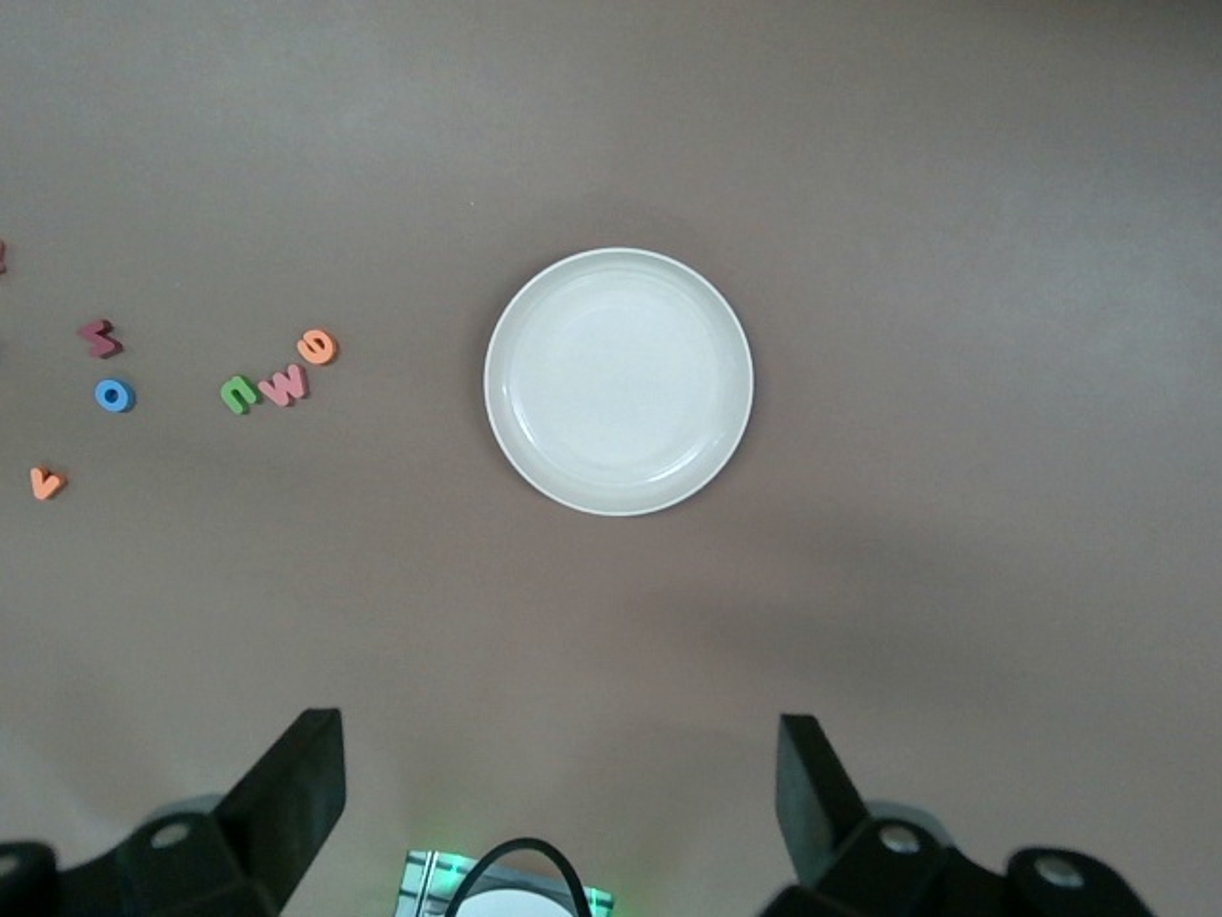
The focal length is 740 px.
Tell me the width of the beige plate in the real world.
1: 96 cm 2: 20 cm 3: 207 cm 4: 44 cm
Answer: 2
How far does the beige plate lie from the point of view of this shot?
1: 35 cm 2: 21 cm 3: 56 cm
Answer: 3
